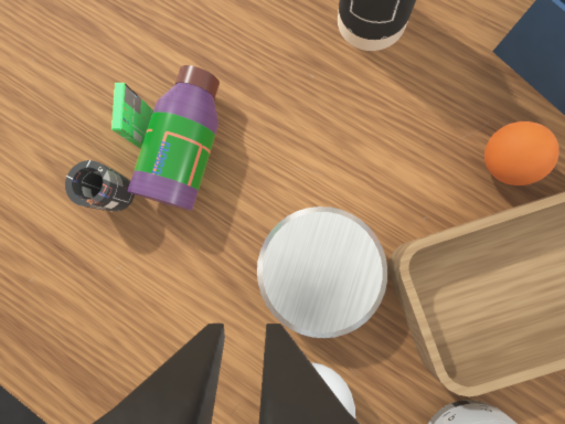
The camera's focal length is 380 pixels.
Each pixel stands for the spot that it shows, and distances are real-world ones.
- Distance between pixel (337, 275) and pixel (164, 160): 14 centimetres
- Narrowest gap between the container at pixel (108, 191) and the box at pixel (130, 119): 2 centimetres
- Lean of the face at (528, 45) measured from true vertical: 0 deg
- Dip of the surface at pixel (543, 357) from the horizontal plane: 90 deg
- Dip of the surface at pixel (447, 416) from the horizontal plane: 90 deg
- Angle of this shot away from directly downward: 9 deg
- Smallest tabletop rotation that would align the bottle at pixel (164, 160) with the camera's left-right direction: 74 deg
